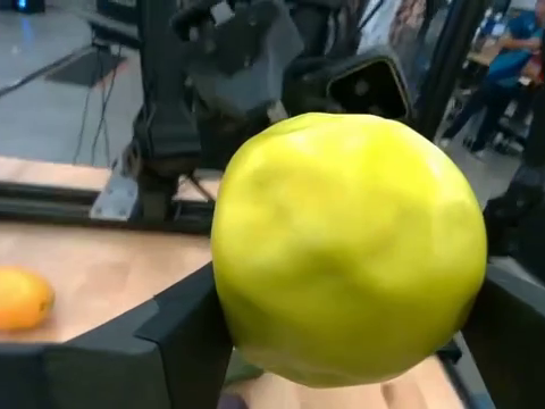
Is the spot at 90,118 or the spot at 438,151 the nearer one?
Options: the spot at 438,151 | the spot at 90,118
Answer: the spot at 438,151
Is the spot at 70,117 or the spot at 397,380 the nearer one?
Options: the spot at 70,117 | the spot at 397,380
Answer: the spot at 397,380
Is the spot at 434,286 or the spot at 450,94 the nearer one?
Options: the spot at 434,286 | the spot at 450,94
Answer: the spot at 434,286
Give me the range from the camera to the spot at 83,170.
Options: 61 cm | 31 cm | 119 cm
Answer: 61 cm
